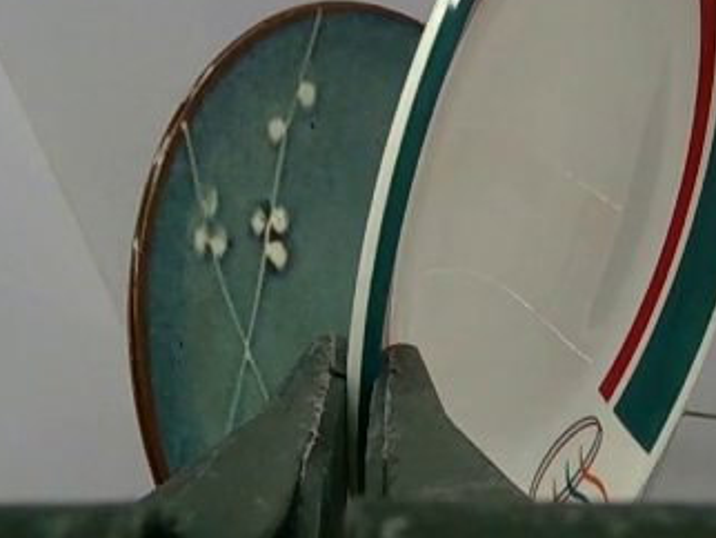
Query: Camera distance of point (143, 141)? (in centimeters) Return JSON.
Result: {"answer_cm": 64.7}
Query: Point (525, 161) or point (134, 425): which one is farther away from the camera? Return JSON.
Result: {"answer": "point (134, 425)"}
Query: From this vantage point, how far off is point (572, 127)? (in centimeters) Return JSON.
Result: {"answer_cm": 21.1}
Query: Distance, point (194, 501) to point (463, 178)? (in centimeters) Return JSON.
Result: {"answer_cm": 11.7}
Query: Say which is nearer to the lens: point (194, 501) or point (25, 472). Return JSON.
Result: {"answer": "point (194, 501)"}
